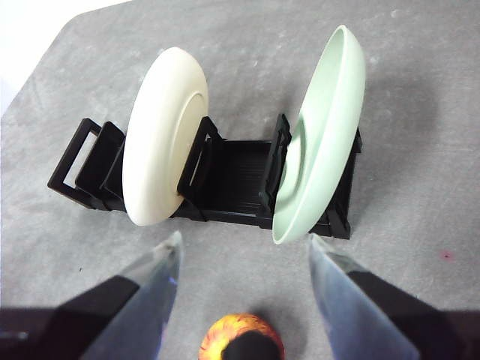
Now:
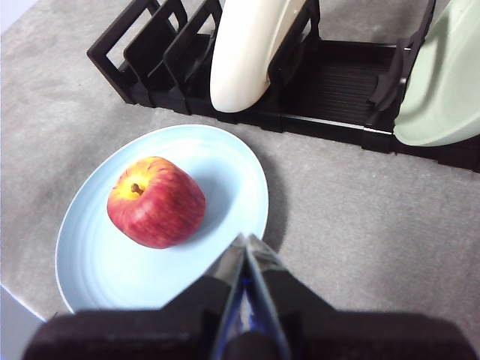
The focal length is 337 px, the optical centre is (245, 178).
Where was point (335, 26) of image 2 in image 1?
[237, 121]
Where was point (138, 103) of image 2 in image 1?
[97, 208]
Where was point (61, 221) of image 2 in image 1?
hidden
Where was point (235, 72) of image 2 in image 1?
[145, 213]
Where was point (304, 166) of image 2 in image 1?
[224, 248]
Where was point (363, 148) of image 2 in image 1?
[262, 228]
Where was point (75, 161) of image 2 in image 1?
[56, 268]
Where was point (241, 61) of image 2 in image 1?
[146, 207]
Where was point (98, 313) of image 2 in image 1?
on the gripper
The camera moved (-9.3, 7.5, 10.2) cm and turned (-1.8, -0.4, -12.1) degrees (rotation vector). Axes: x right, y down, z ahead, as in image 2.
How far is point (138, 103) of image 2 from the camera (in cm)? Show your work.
Match in image 1: (97, 208)
Lens distortion: small
Without the rotation = (97, 208) rotated by (1.8, 0.4, 12.1) degrees = (98, 166)
Parallax in y = 166 − 103 = 63 px
Pixels from centre = 166 − 178 = -12 px
Depth = (focal length × move down − pixels from centre × move ahead) ÷ parallax = (337 × 7.5 − (-12) × 10.2) ÷ 63 = (2527.5 − (-122.4)) ÷ 63 = 2649.9 ÷ 63 = 42.1 cm
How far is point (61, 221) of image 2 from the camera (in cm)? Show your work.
Match in image 1: hidden, so can't triangulate
Depth by eye ≈ 36.0 cm
